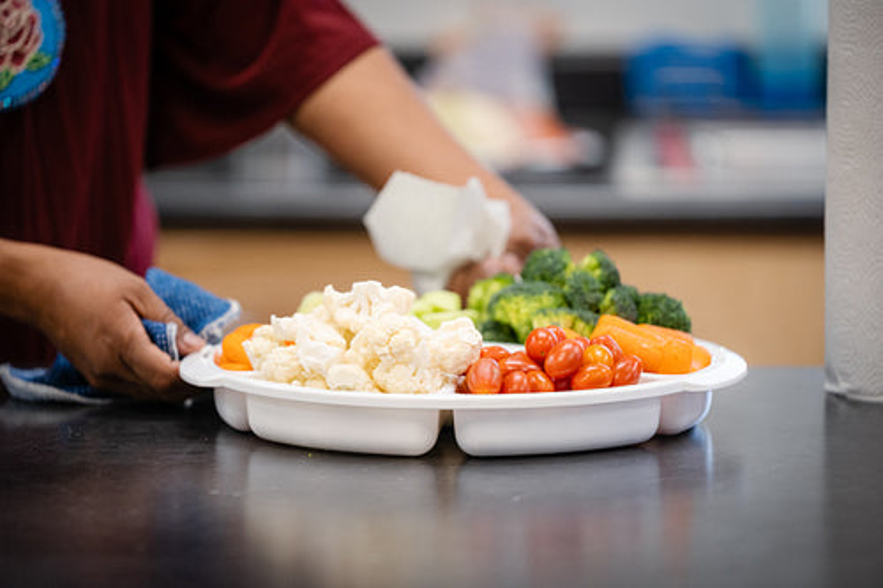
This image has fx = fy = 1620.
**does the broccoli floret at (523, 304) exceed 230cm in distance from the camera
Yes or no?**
no

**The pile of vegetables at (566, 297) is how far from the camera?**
roughly 119.4cm

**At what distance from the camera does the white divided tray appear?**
roughly 100.0cm

